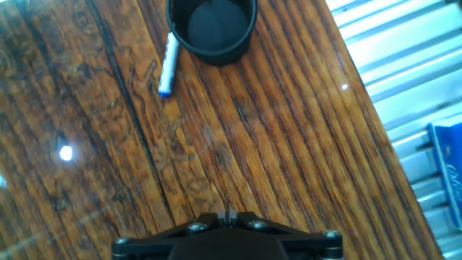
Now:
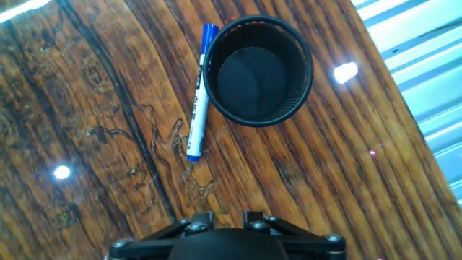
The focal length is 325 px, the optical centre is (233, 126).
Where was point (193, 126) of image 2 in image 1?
[164, 64]
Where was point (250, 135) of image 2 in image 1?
[214, 78]
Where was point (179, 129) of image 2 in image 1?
[153, 70]
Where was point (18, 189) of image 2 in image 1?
[14, 115]
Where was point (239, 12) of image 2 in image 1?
out of view
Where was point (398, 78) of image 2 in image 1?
[345, 33]
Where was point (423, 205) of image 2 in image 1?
[360, 145]
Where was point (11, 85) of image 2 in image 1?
[10, 24]
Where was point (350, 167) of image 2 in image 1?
[298, 109]
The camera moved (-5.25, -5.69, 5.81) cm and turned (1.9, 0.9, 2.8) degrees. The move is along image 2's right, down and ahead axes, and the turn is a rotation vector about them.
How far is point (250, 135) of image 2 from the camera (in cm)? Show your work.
Same point in image 1: (214, 78)
Lens distortion: small
Without the rotation = (214, 78) rotated by (-1.9, -0.9, -2.8) degrees = (207, 90)
Parallax in y = 90 - 135 = -45 px
Pixels from centre = 90 - 126 = -36 px
Depth = (focal length · move down - pixels from centre · move ahead) / parallax = (325 · (-5.69) - (-36) · 5.81) / (-45) = (-1849.25 - (-209.16)) / (-45) = -1640.09 / (-45) = 36.4 cm
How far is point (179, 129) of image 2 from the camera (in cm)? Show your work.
Same point in image 1: (153, 70)
Lens distortion: small
Without the rotation = (153, 70) rotated by (-1.9, -0.9, -2.8) degrees = (146, 85)
Parallax in y = 85 - 129 = -44 px
Pixels from centre = 85 - 126 = -41 px
Depth = (focal length · move down - pixels from centre · move ahead) / parallax = (325 · (-5.69) - (-41) · 5.81) / (-44) = (-1849.25 - (-238.21)) / (-44) = -1611.04 / (-44) = 36.6 cm
